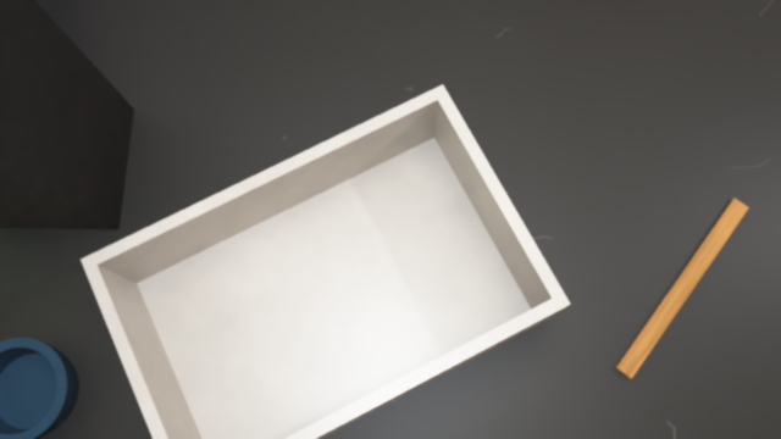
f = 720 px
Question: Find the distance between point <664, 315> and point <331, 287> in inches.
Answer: 6.5

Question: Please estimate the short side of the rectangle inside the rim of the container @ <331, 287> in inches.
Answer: 4.1

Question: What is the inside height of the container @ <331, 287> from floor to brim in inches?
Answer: 1.9

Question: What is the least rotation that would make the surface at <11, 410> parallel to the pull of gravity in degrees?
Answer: 90

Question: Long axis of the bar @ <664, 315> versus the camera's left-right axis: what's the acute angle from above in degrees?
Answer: 52

